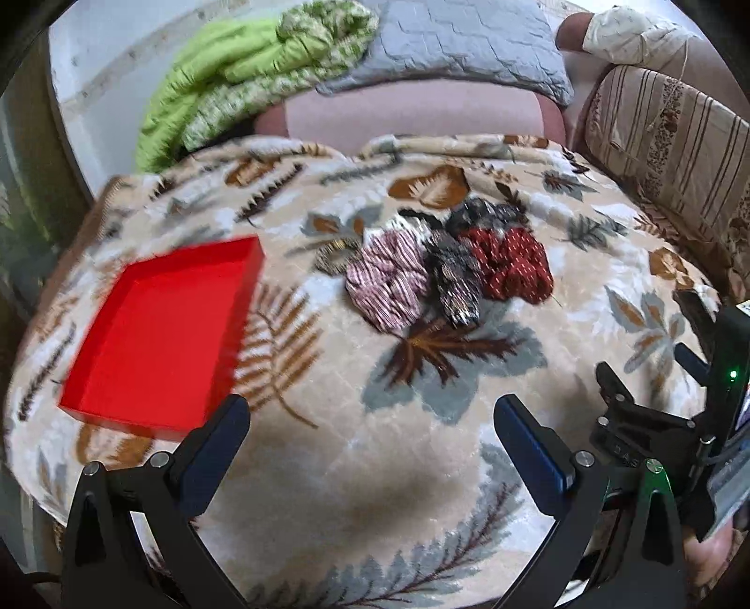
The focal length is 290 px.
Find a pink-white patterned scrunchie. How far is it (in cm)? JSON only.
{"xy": [386, 282], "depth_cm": 24.8}
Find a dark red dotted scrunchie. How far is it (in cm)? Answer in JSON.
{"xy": [514, 265], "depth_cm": 23.8}
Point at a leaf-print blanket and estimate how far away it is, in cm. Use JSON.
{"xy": [371, 485], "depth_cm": 16.6}
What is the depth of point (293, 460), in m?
0.178
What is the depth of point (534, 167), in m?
0.471
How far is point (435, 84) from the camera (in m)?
0.497
